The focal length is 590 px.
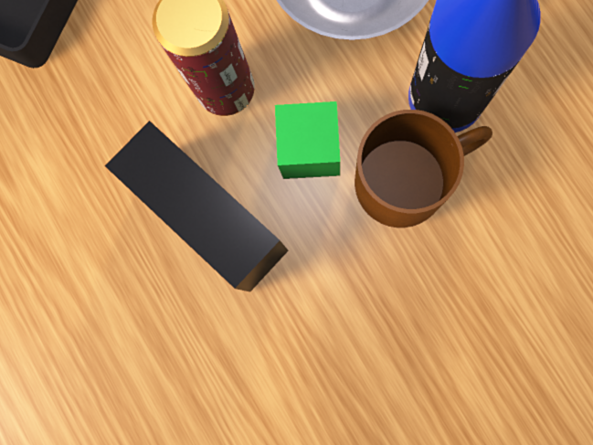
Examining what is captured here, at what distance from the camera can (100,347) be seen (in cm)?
51.5

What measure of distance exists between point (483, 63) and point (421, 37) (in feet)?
0.576

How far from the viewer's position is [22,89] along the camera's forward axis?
55.5cm

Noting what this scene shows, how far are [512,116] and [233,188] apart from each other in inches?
10.06

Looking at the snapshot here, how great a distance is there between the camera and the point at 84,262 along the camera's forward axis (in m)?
0.527

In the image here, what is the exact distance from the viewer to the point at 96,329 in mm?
518

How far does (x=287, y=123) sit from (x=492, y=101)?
7.43 inches

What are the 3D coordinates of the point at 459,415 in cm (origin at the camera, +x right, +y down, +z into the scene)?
(13.4, 15.9, 48.5)

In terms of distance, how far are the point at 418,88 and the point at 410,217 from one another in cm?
10.8

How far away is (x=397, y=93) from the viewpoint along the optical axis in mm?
529

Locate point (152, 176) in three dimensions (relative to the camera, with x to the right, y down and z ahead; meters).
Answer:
(-0.108, -0.034, 0.454)

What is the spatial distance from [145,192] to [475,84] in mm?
252

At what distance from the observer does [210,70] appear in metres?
0.437

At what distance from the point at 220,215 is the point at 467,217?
8.42 inches

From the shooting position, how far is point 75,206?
0.535m

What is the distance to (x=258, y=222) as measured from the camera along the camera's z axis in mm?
443

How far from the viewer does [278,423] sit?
1.624 feet

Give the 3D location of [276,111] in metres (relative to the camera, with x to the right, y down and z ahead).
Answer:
(-0.016, -0.089, 0.482)
